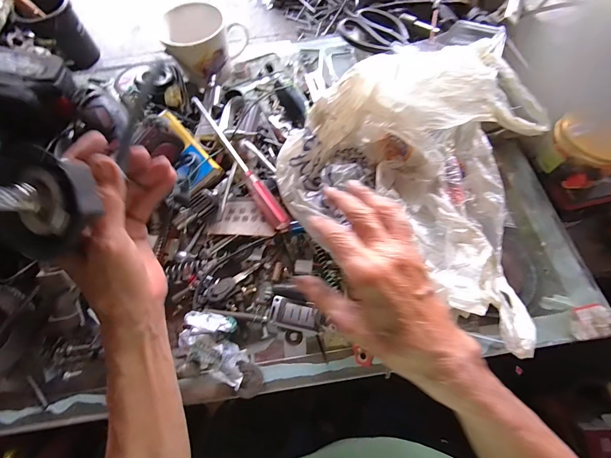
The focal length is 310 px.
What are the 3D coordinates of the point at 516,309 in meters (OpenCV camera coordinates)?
(0.181, 0.069, 0.264)

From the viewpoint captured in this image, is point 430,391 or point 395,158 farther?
point 395,158

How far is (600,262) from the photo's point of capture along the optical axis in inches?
18.48

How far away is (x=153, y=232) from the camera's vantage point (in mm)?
386

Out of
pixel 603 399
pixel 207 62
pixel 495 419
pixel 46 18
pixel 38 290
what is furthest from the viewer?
pixel 46 18

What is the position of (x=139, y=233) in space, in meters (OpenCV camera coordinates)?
(-0.149, 0.004, 0.276)

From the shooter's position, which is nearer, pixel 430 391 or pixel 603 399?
pixel 430 391

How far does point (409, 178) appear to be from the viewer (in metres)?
0.350

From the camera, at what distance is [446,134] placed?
365mm

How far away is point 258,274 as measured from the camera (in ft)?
1.182

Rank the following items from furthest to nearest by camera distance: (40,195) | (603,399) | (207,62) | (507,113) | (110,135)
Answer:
(603,399) → (207,62) → (110,135) → (507,113) → (40,195)

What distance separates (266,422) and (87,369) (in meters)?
0.929

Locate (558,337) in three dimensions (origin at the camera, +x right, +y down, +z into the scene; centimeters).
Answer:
(26.8, 11.5, 32.5)

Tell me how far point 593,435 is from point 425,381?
1.007 m

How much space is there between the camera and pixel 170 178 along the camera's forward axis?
26.9cm

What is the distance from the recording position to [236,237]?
37.5cm

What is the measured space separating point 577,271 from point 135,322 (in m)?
0.455

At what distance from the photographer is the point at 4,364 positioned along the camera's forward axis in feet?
1.080

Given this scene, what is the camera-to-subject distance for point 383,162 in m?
0.359

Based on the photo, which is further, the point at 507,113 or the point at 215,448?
the point at 215,448

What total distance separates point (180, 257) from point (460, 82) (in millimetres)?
345

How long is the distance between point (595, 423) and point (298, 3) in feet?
9.012

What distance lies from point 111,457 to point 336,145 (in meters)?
0.374
